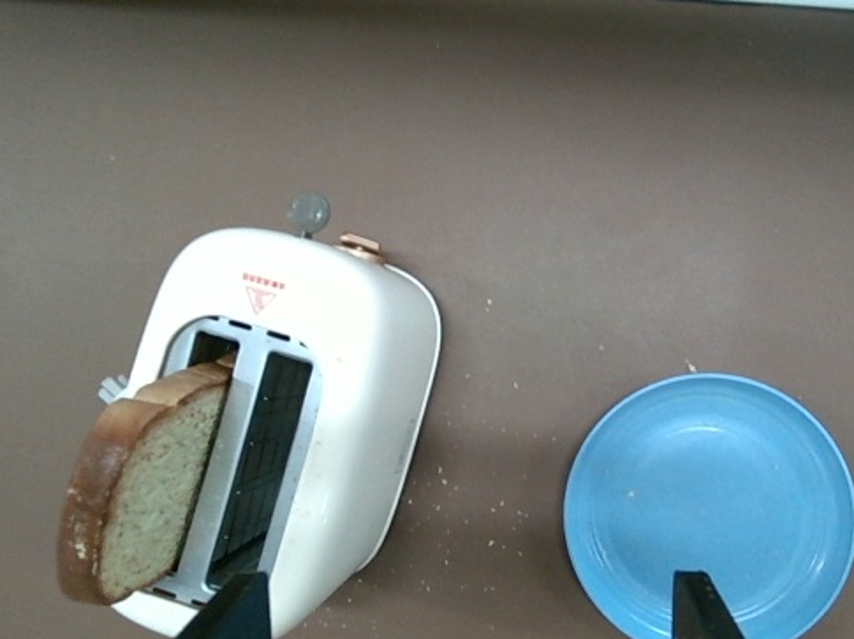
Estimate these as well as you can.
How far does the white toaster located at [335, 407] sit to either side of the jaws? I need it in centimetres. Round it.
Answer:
8 cm to the left
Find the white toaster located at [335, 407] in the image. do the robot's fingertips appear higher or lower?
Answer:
lower
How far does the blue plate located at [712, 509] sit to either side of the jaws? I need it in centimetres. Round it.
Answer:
15 cm to the right
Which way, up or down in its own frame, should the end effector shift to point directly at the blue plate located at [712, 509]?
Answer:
down
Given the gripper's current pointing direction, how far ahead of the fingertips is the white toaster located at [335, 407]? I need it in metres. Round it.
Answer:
approximately 0.18 m
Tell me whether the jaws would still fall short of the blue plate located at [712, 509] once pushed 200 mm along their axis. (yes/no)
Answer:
yes
